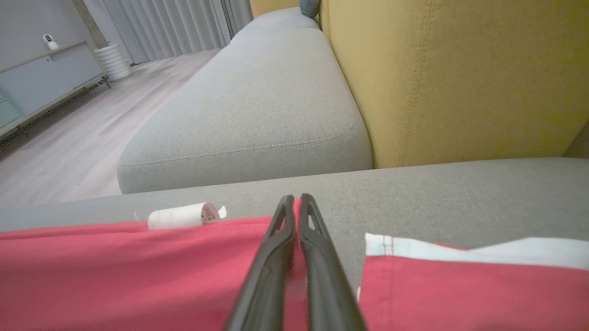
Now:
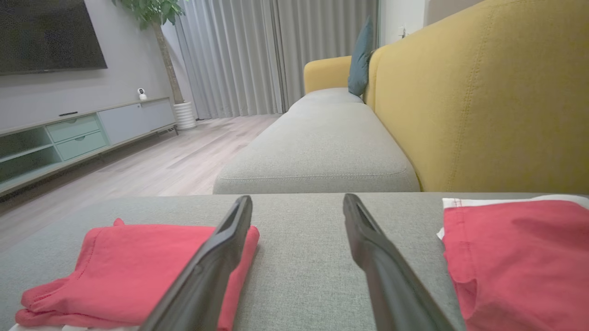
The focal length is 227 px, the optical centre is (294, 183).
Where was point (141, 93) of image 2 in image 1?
[49, 40]
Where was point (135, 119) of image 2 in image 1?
[49, 77]
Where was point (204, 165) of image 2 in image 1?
[142, 125]
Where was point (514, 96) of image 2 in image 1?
[494, 19]
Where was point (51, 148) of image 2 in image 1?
out of view
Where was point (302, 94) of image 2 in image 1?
[250, 20]
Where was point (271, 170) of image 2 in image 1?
[181, 148]
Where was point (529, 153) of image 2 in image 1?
[505, 105]
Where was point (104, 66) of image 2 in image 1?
out of view
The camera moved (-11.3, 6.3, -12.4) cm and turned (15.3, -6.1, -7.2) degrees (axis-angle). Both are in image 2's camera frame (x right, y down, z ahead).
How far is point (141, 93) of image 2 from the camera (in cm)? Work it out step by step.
Same point in image 1: (49, 40)
Lens distortion: too large to triangulate
Depth ≈ 276.2 cm
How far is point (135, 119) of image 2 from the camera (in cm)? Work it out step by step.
Same point in image 1: (49, 77)
Lens distortion: too large to triangulate
Depth ≈ 234.2 cm
